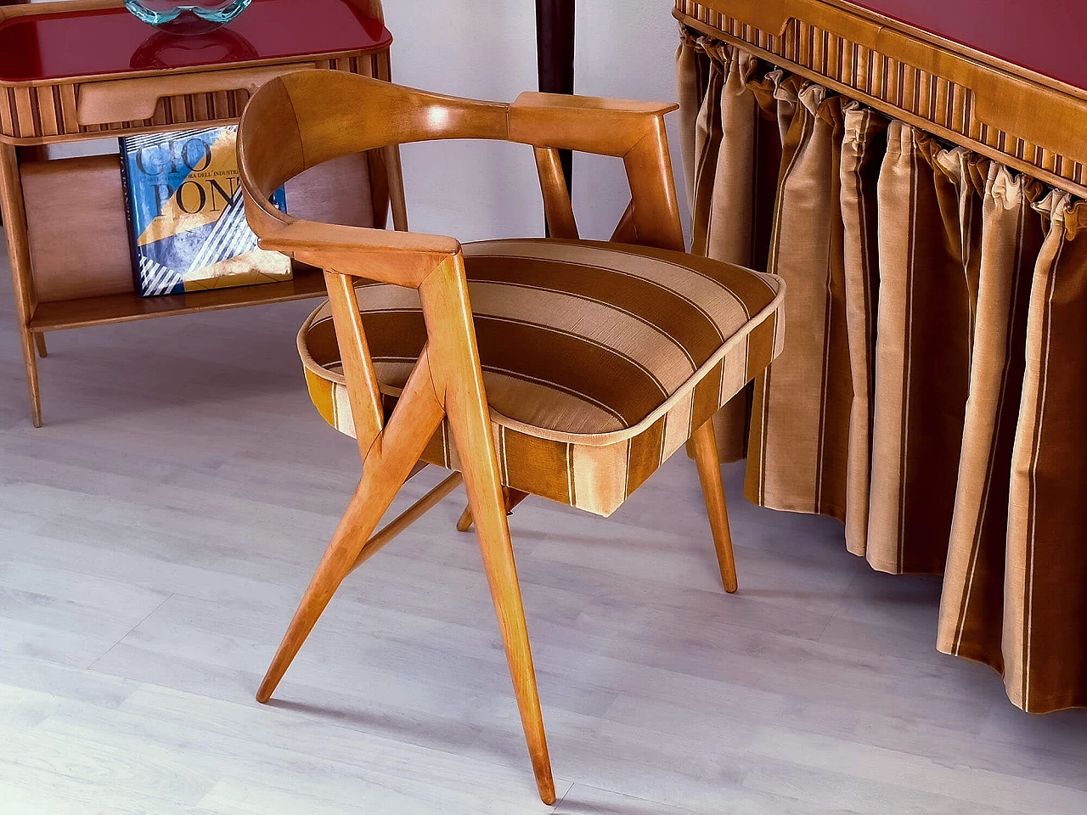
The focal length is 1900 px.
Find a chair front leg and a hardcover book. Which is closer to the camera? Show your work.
Chair front leg: pixel (485, 490), depth ≈ 210.0 cm
Hardcover book: pixel (193, 214), depth ≈ 304.7 cm
Compare the depths: 210.0 < 304.7
Closer to the camera: chair front leg
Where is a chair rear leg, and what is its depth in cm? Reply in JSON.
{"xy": [364, 508], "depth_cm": 221.1}
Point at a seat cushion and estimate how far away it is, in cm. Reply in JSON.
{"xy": [577, 356], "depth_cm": 209.7}
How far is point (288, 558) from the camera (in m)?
2.71
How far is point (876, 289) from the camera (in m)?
2.44
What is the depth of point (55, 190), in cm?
303.8
